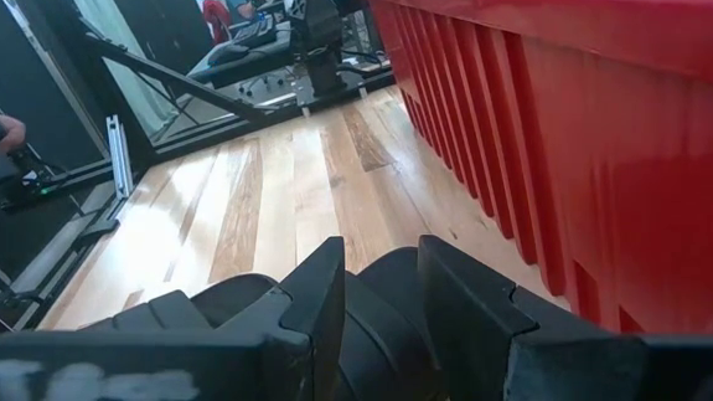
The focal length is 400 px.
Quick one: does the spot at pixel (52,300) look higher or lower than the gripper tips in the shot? lower
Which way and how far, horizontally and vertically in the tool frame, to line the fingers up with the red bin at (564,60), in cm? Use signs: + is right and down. [6.6, -4.6]
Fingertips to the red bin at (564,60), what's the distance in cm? 9.5
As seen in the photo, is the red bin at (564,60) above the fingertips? yes
